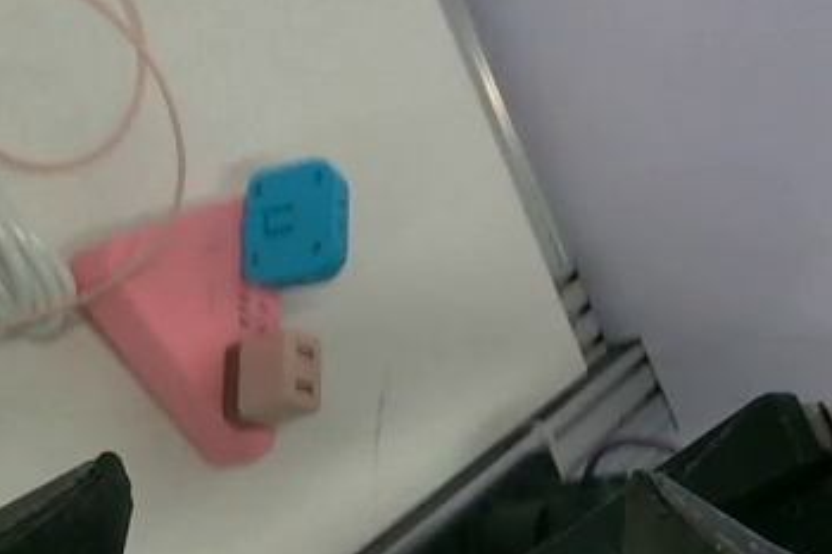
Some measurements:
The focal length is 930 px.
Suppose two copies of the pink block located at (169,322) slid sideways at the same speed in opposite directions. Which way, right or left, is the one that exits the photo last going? Right
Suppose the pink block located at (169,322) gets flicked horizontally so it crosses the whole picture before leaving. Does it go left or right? Right
